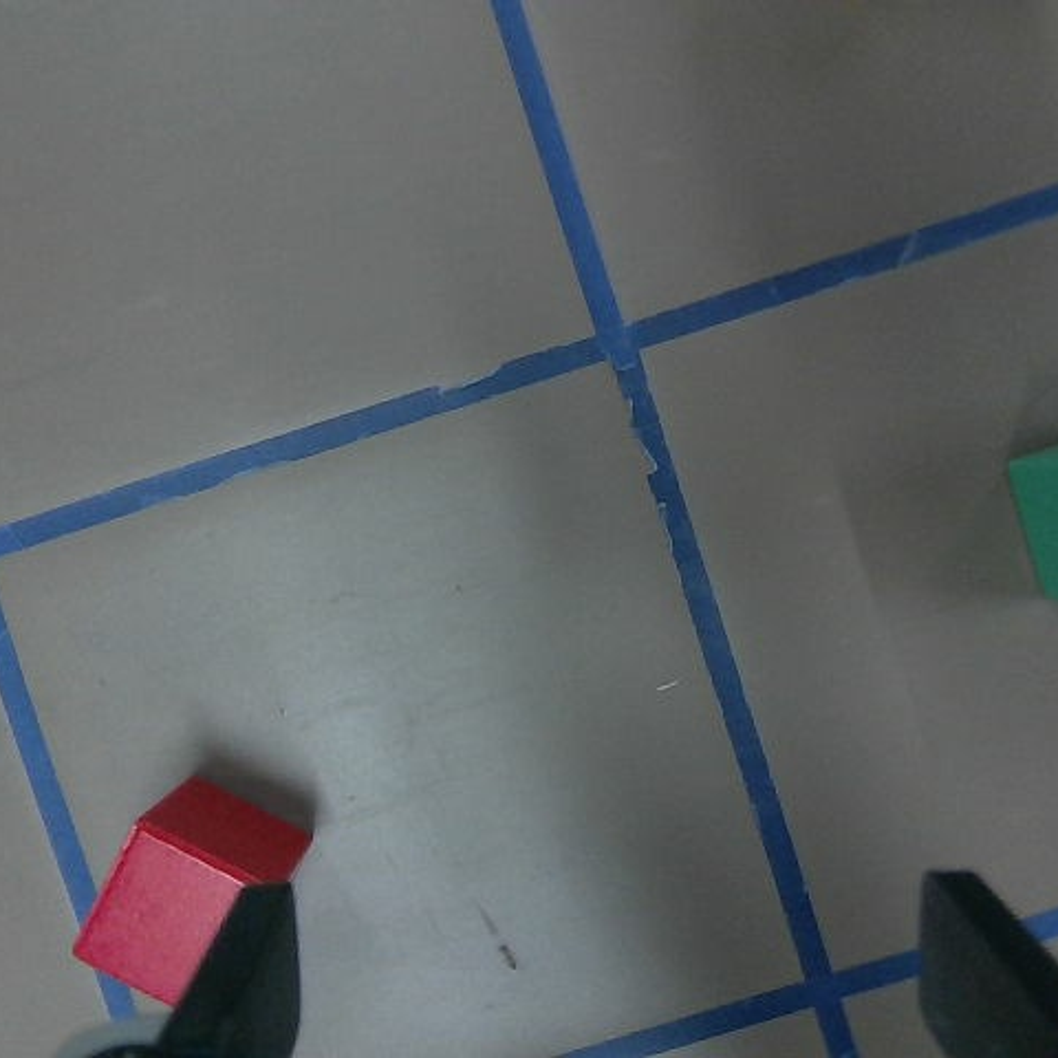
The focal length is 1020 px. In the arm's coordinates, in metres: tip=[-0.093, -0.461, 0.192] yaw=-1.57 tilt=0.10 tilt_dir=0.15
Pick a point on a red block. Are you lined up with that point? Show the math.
Red block: at (203, 843)
Spot straight below the gripper: (571, 685)
Offset right in the image ≈ -0.117 m
Offset up in the image ≈ -0.041 m
Image right, in the arm's axes = (cos(yaw), sin(yaw)) = (cos(-1.57), sin(-1.57)) = (0.001, -1.000)
Image up, in the arm's axes = (-sin(yaw), cos(yaw)) = (1.000, 0.001)
Move = offset right × image right + offset up × image up = -0.117 × (0.001, -1.000) + (-0.041) × (1.000, 0.001) = (-0.041, 0.117) m
New position = tip + move = (-0.093, -0.461) + (-0.041, 0.117) = (-0.134, -0.344) m
Length of the move = √((-0.041)² + 0.117²) = 0.124 m
Lined up (within 0.02 m)? 0.124 ≥ 0.02, so no
